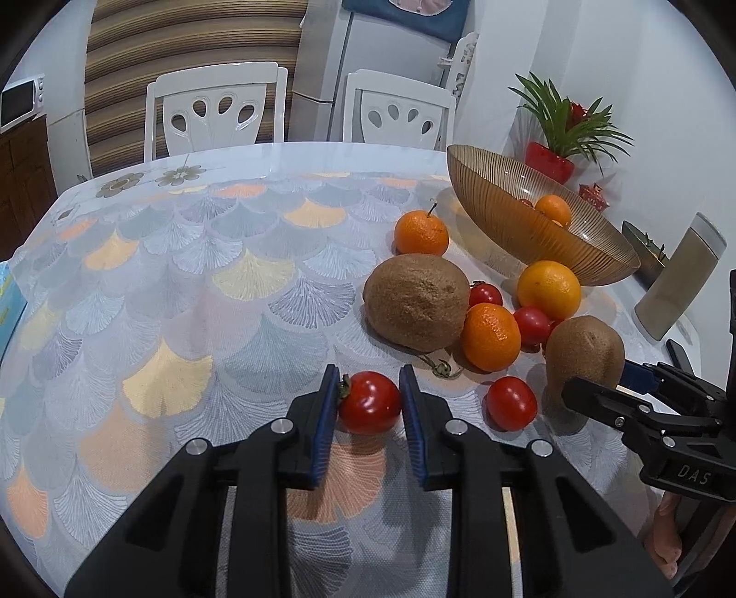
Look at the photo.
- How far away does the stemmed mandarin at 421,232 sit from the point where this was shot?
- Around 208 millimetres
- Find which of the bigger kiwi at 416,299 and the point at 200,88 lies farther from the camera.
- The point at 200,88
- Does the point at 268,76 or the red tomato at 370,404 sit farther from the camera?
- The point at 268,76
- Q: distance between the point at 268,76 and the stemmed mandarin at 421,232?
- Around 637 millimetres
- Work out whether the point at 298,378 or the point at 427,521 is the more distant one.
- The point at 298,378
